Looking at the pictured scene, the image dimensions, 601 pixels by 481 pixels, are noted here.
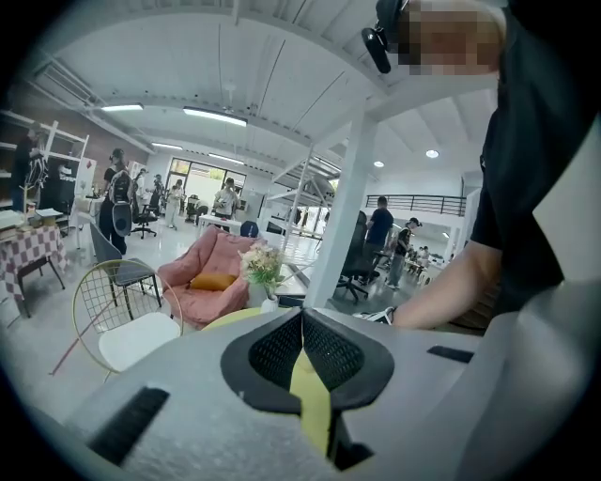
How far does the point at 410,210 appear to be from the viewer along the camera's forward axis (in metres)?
5.968

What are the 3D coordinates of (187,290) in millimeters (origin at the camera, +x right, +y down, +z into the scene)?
(-854, 397, 863)

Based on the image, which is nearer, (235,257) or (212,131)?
(235,257)

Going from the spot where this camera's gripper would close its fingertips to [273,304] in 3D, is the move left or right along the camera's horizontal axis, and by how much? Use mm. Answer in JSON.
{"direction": "left", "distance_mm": 102}

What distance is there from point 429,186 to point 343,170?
669.0cm

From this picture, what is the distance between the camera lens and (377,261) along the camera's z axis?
5.474 feet

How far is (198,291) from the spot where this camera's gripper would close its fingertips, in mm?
1174

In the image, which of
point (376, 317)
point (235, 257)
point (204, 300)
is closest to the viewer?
point (376, 317)

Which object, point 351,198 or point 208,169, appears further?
point 208,169

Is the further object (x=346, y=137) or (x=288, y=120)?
(x=288, y=120)

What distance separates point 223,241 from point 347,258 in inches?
56.60

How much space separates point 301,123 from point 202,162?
426.3cm

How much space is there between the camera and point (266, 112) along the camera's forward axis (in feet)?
6.735

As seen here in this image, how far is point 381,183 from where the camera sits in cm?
751.1

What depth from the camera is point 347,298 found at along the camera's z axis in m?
1.802

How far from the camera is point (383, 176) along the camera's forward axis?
738.1 cm

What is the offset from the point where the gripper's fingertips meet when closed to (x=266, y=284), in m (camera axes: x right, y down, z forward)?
(-0.120, 0.095, 0.326)

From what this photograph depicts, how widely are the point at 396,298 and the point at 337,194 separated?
2.127m

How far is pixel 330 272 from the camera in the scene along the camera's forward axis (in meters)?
1.594

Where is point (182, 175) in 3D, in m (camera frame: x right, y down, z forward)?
(-4.454, -2.373, 4.165)

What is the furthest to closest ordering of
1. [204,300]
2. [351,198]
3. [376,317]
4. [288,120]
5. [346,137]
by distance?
[288,120]
[346,137]
[351,198]
[204,300]
[376,317]

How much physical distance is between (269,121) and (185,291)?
3121 mm

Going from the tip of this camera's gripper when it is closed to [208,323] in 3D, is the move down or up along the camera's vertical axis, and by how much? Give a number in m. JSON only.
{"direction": "down", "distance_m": 0.483}

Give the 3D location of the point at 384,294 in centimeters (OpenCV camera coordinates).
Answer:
(147.5, 99.9, 220.3)

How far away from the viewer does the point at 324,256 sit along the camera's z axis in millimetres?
1597

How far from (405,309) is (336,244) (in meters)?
1.303

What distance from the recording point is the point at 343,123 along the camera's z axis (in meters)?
1.721
